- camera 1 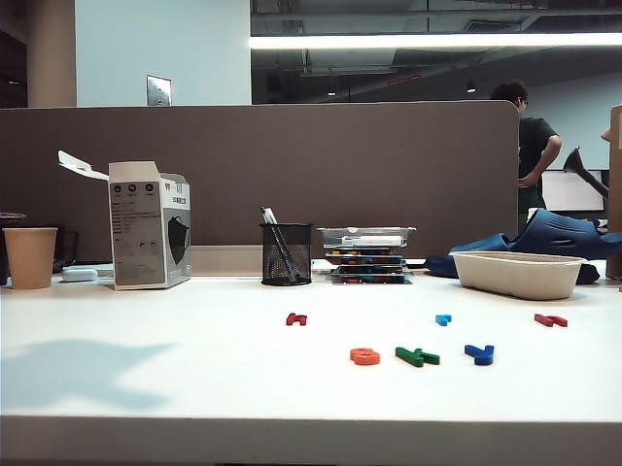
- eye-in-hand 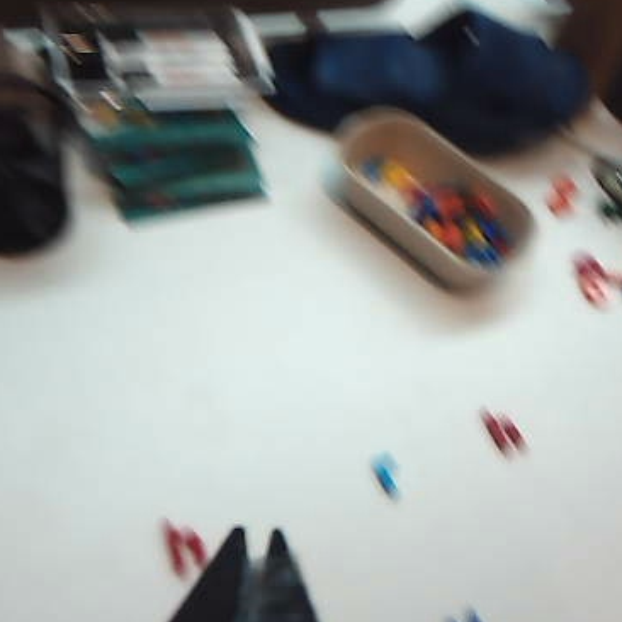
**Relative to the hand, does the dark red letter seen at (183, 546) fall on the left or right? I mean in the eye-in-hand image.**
The dark red letter seen at (183, 546)? left.

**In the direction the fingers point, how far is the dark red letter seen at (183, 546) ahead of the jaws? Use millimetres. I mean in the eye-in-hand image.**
Approximately 267 mm.

